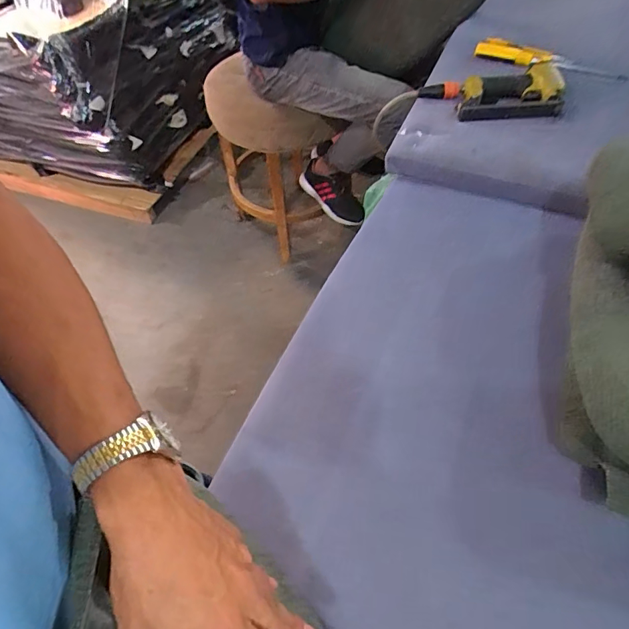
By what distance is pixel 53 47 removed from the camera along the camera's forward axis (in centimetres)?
144.0

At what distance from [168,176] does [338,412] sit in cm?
159.9

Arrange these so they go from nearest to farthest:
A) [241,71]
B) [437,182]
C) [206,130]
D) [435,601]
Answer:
[435,601] < [437,182] < [241,71] < [206,130]

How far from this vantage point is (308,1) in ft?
3.439

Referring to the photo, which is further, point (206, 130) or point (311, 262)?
point (206, 130)

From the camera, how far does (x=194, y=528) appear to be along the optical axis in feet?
0.889

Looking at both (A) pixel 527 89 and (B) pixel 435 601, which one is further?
(A) pixel 527 89

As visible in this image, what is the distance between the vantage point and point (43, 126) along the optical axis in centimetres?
166.4

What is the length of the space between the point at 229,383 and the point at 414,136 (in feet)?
3.040

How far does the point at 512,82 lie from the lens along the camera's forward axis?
2.640 feet

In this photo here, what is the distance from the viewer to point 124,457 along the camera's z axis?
0.851ft

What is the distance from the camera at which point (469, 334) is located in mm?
582

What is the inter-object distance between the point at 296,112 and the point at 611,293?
1.022m

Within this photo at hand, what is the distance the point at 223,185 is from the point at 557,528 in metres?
1.895

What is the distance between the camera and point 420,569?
452mm

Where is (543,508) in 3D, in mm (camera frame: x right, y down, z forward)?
(238, 202, 470)

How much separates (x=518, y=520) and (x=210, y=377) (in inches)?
43.94

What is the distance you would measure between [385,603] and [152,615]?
0.274m

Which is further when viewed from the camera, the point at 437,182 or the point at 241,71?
the point at 241,71

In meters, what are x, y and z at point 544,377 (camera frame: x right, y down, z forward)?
(0.270, 0.074, 0.529)

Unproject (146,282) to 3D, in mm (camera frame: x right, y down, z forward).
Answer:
(-636, -121, 1710)

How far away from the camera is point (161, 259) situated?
5.839ft

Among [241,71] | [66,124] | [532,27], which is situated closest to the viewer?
[532,27]
